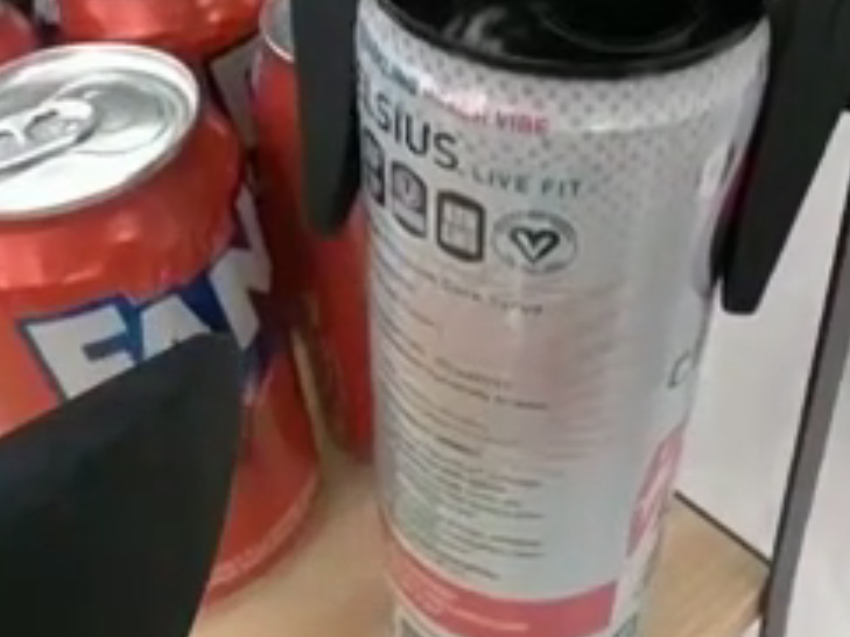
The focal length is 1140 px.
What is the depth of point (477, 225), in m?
0.147
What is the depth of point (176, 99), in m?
0.218
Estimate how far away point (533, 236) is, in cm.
14.7
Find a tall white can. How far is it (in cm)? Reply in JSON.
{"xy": [543, 330], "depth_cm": 15.6}
